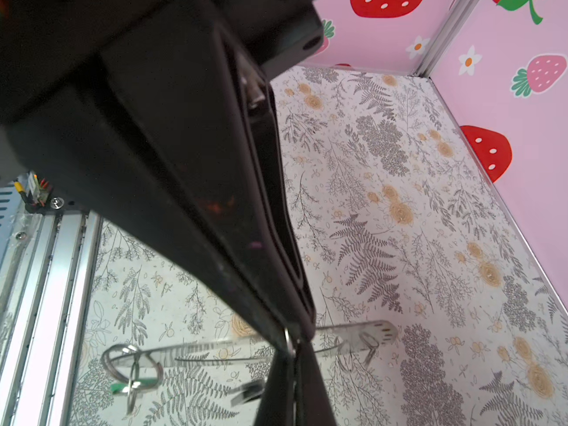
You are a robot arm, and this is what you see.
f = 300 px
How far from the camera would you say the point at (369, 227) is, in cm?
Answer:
Roughly 49.2 cm.
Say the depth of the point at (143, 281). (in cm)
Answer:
Roughly 38.8 cm.
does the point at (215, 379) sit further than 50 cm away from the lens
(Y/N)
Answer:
N.
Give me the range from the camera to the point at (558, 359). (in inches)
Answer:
Roughly 17.7 in.
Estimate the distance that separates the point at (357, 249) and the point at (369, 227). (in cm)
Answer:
Roughly 4.7 cm.
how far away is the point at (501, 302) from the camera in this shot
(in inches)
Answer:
Roughly 18.8 in.
